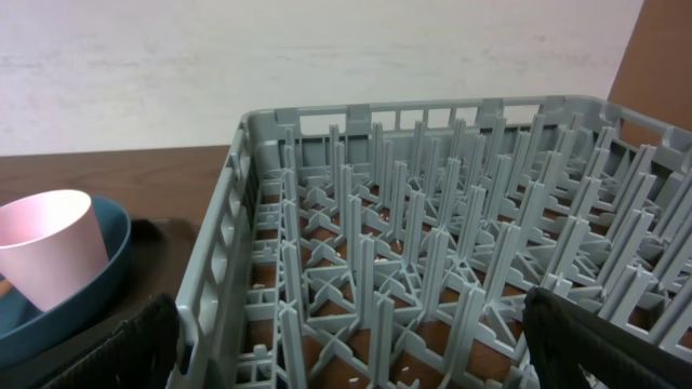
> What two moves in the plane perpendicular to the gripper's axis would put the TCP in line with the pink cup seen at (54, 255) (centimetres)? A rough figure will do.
21 centimetres to the left and 8 centimetres down
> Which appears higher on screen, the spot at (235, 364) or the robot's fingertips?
the robot's fingertips
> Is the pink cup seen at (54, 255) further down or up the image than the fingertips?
up
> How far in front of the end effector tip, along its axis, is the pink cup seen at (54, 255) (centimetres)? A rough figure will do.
14 centimetres
